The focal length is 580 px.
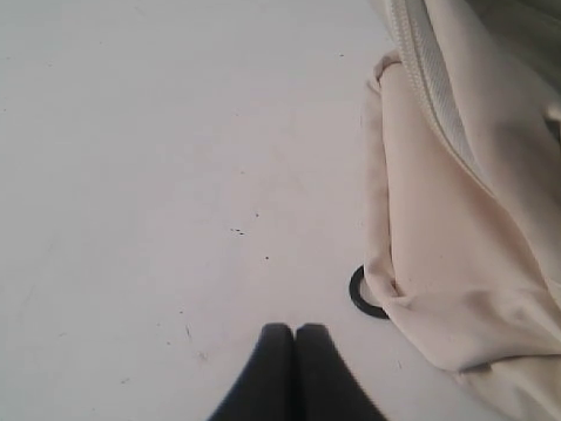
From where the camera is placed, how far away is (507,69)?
0.19 m

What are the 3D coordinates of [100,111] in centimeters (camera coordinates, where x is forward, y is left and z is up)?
(42.8, 13.2, 7.2)

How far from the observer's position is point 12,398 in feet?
0.86

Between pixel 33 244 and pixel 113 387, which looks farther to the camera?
pixel 33 244

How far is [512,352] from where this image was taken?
0.726ft

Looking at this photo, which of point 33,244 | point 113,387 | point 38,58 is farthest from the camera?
point 38,58

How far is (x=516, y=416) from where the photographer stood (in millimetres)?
220

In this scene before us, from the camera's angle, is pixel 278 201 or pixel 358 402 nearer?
pixel 358 402

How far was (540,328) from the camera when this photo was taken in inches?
8.39

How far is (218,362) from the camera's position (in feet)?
0.86

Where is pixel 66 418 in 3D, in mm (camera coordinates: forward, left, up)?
(253, 92, -90)

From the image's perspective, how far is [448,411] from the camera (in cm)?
23.3

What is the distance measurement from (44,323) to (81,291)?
2.3 cm

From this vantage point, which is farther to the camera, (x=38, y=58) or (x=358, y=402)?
(x=38, y=58)

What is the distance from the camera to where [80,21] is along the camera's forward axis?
538mm

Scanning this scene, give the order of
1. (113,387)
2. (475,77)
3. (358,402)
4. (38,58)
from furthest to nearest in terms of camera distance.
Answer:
(38,58) → (113,387) → (475,77) → (358,402)

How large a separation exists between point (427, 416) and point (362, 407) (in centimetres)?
16.4

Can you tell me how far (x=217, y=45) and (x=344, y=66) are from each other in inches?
4.45

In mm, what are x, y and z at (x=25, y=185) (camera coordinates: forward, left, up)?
(374, 163, 16)

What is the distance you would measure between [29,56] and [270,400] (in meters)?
0.49

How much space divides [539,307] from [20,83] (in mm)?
420

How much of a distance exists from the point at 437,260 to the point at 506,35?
97 millimetres

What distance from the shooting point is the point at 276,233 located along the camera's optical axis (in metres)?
0.32
